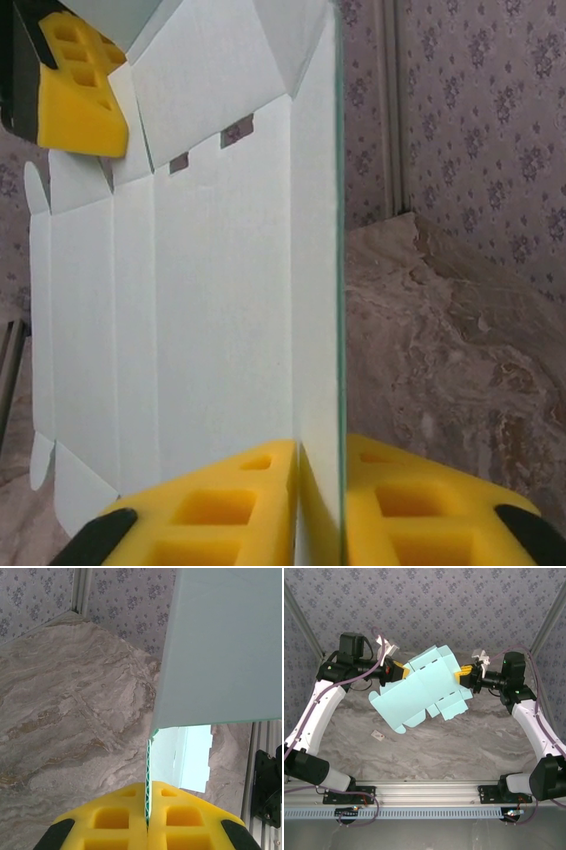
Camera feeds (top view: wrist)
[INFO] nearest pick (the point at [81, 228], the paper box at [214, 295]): The paper box at [214, 295].
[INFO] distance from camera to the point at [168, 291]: 16.6 cm.
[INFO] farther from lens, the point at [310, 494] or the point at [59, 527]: The point at [59, 527].
